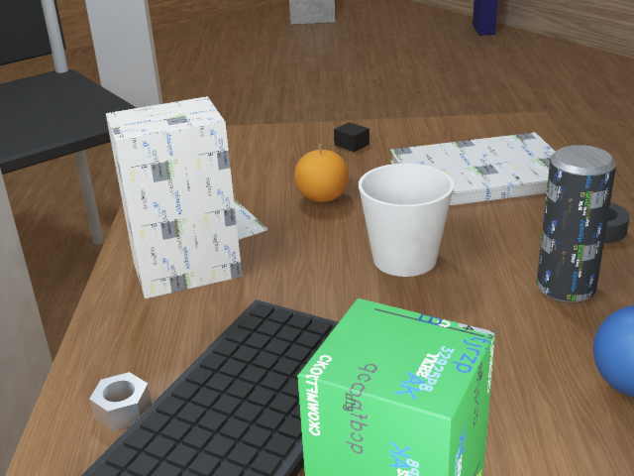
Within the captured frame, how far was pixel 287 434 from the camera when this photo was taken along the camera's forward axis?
0.578 m

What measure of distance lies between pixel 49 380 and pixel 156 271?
0.460 ft

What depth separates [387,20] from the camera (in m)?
3.738

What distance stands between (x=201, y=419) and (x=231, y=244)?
0.701ft

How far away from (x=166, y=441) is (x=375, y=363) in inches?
10.38

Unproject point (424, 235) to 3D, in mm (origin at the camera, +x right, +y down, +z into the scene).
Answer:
(99, -2, 747)

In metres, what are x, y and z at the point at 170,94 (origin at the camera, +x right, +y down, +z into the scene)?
(-0.545, -0.534, 3.022)

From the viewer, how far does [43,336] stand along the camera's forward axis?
51.33 inches

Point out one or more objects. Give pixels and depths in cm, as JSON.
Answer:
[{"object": "block", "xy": [352, 137], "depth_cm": 101.6}, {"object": "book", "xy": [486, 166], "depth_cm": 93.8}]

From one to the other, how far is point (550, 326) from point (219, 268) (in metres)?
0.307

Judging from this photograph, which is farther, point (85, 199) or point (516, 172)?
point (85, 199)

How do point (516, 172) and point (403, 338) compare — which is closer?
point (403, 338)

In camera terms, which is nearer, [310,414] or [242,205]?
[310,414]

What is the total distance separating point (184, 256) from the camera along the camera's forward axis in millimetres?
755

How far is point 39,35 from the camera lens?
1.806 m

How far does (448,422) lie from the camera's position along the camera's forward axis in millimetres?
336

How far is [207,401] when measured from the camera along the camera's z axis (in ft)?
2.006

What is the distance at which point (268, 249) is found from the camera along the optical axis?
32.67 inches
